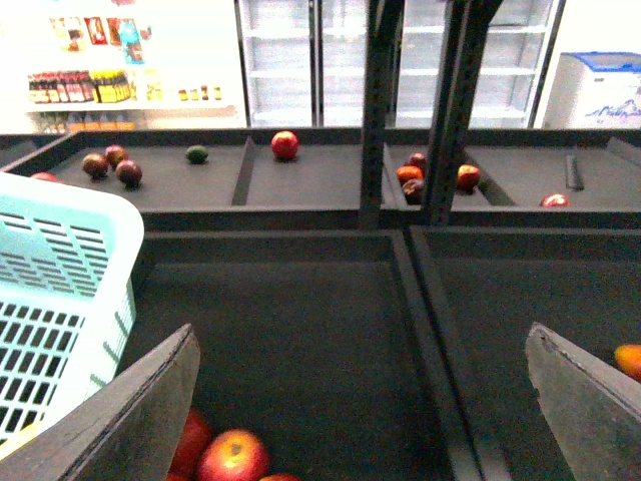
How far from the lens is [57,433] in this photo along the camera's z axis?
65 mm

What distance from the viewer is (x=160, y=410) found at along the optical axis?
82 mm

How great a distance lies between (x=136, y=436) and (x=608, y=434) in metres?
0.09

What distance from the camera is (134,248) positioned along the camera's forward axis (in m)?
0.33

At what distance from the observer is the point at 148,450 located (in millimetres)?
79

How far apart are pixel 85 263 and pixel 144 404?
1.228ft

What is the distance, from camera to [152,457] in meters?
0.08

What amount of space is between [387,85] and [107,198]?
1.941 feet

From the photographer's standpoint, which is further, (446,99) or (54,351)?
(446,99)

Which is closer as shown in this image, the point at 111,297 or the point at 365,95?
the point at 111,297

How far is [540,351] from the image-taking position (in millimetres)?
92

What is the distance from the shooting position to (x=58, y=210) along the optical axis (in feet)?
1.10

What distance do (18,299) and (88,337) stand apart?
256 millimetres

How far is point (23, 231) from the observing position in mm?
368

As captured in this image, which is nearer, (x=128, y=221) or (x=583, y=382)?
(x=583, y=382)

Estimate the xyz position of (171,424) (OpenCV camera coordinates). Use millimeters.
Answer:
(-33, 39, 87)

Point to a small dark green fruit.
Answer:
[197, 153]

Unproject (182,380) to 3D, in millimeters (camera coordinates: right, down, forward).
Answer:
(-32, 31, 91)
